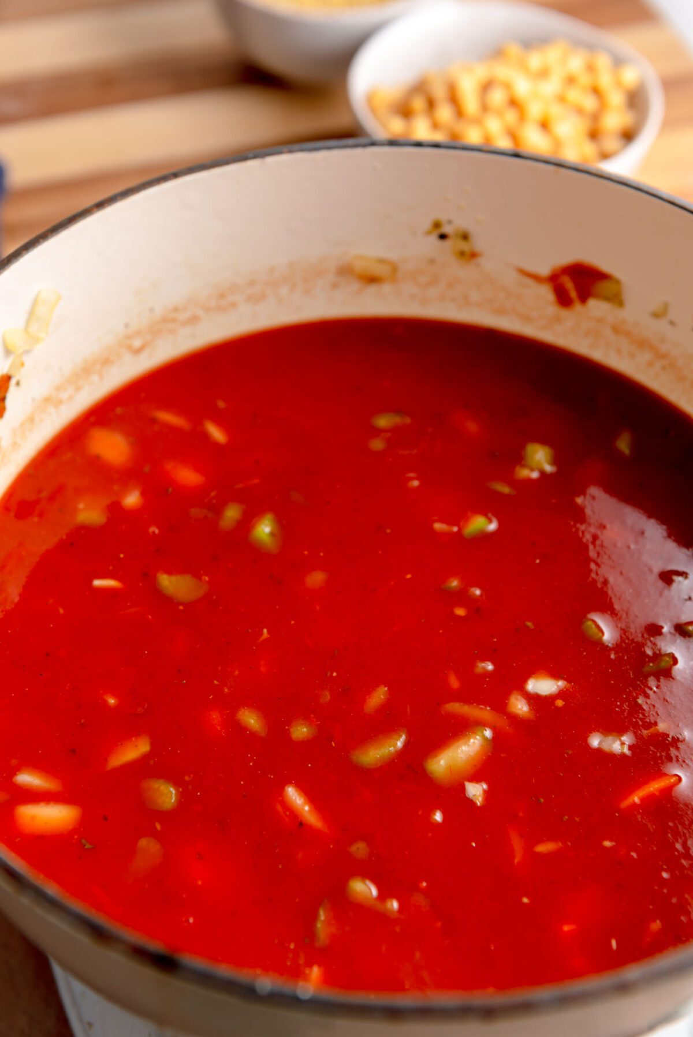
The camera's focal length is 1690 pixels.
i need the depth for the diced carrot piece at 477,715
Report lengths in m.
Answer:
Approximately 0.492 m.
